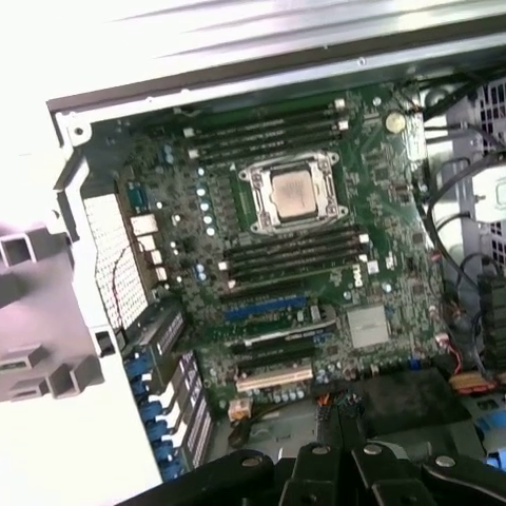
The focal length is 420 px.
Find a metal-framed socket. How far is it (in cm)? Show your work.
Location: (293, 159)
Opposite edges: (253, 201), (334, 183)
Size in the image = sqrt((334 - 253)^2 + (201 - 183)^2) = 83 px
True size: about 8.5 cm
Depth = focal length * true size / size in the image = 420 * 8.5 / 83 = 43.0 cm
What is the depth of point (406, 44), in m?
0.268
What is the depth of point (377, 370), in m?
0.480
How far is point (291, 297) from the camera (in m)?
0.458
